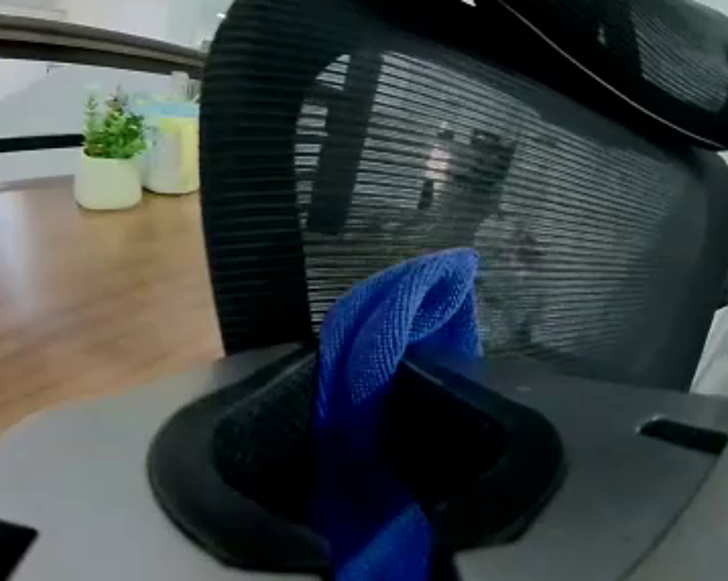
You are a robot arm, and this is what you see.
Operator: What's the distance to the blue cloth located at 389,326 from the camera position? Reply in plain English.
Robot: That's 95 mm.
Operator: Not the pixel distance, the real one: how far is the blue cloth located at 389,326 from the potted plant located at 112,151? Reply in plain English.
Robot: 477 mm
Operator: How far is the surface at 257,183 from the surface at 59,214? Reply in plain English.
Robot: Estimated: 443 mm.
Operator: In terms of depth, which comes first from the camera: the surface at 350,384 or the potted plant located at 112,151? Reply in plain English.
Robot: The surface at 350,384 is nearer the lens.
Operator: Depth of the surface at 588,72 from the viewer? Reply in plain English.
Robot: I'd estimate 122 mm.
